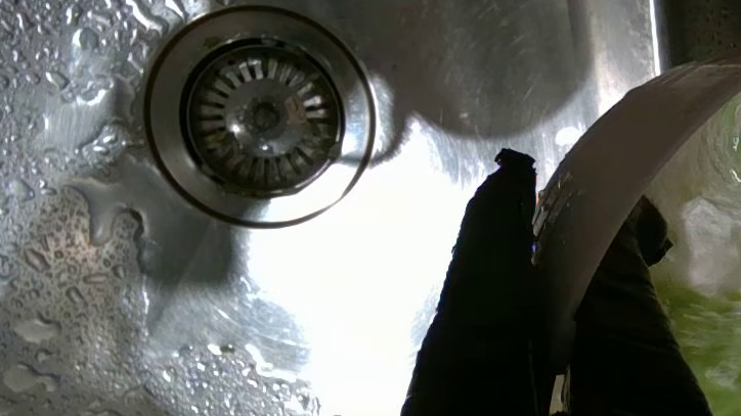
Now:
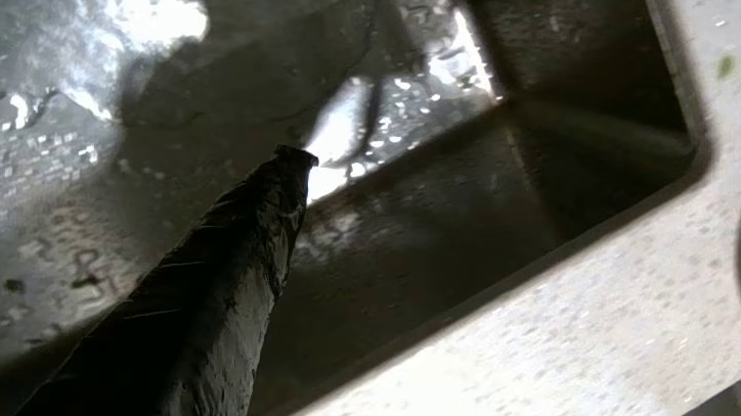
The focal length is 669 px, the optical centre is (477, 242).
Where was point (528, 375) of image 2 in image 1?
out of view
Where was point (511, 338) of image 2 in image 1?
out of view
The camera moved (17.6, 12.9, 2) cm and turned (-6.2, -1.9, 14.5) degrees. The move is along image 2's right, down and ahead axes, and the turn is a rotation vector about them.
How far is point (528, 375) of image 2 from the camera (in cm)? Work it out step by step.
Match in image 1: out of view, so can't triangulate
Depth ≈ 29.4 cm
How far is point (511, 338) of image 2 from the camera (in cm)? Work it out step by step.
Match in image 1: out of view, so can't triangulate
Depth ≈ 28.5 cm
